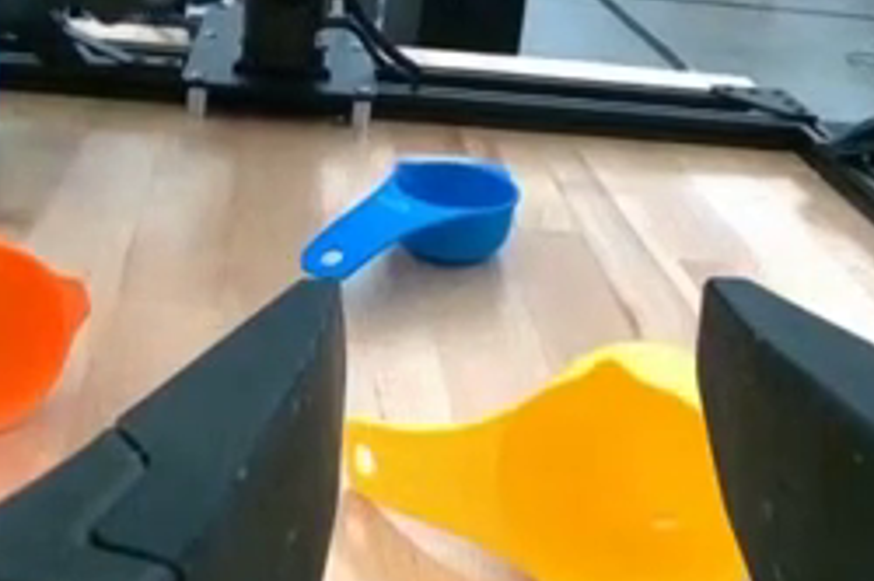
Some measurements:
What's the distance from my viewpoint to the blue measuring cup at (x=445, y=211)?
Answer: The depth is 547 millimetres.
